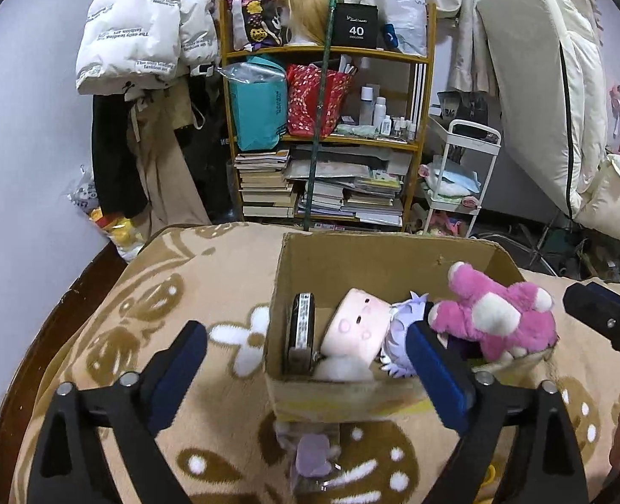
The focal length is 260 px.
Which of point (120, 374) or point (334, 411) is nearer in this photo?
point (334, 411)

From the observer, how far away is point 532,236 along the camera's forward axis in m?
0.93

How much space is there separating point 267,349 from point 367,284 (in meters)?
0.17

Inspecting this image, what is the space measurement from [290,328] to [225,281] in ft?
0.50

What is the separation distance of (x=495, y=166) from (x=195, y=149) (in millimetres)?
1398

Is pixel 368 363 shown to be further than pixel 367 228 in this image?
No

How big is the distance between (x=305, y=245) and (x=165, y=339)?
20.5 cm

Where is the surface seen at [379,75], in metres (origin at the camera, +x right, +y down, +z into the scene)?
(0.292, -0.741, 0.892)

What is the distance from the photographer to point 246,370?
0.25 metres

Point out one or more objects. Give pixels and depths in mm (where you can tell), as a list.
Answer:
- purple-haired doll (399, 334)
- cardboard box (378, 262): 265 mm
- pale square plush (354, 324): 230 mm
- patterned blanket (148, 322): 287 mm
- lilac toy (312, 460): 172 mm
- pink plush (498, 317): 164 mm

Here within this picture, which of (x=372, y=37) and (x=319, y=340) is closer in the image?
(x=319, y=340)

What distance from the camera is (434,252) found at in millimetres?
257

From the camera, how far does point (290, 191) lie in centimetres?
98.2

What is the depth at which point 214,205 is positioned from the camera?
1.08 meters

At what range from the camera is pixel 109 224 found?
0.79 meters

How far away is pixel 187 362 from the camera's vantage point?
0.284 feet

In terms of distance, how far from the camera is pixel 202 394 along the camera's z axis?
0.22 metres

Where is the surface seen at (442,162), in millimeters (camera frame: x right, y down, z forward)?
(409, -273, 699)
